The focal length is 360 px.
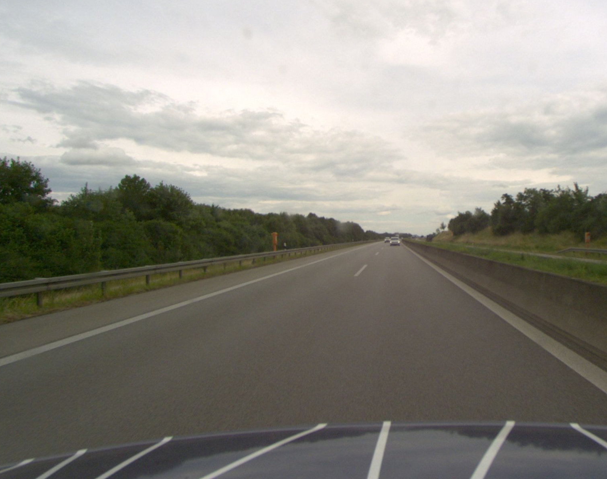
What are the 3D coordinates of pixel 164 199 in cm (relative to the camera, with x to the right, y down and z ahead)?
(-1884, -579, 5903)

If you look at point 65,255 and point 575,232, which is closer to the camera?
point 65,255

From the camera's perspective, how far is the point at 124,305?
1125 centimetres

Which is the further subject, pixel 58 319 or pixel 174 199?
pixel 174 199

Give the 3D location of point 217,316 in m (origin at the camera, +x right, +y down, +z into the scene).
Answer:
(-1.75, 1.71, 8.74)

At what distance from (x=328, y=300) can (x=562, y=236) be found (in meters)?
44.5

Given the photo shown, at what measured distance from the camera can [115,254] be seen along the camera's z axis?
39.1 metres

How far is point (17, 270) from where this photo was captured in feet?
91.0

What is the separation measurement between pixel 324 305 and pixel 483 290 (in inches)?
169

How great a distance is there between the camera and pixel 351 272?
17182 millimetres

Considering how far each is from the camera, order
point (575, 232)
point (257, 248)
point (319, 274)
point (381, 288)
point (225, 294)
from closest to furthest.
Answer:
point (381, 288)
point (225, 294)
point (319, 274)
point (575, 232)
point (257, 248)

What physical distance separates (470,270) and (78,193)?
48018 mm

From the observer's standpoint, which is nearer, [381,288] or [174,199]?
[381,288]

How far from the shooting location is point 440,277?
13.5 metres

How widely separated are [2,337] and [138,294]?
185 inches

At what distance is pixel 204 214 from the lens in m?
69.4

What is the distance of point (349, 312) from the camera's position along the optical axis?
26.4ft

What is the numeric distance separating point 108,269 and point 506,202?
62.1 metres

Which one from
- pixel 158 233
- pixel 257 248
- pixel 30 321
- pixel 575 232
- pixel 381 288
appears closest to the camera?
pixel 30 321

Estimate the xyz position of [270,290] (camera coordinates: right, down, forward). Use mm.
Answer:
(-906, 1671, 12569)

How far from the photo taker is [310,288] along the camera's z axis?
490 inches

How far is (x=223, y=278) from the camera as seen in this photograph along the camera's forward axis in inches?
673

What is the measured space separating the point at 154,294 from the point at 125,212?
133ft
